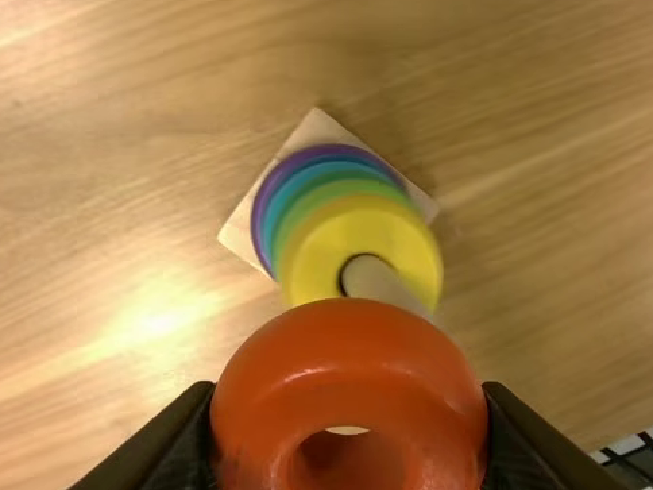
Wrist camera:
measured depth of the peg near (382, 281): 13cm
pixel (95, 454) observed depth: 30cm
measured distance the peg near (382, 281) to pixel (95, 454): 25cm
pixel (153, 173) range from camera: 28cm
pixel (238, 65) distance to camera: 27cm
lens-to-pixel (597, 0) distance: 28cm
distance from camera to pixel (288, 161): 25cm
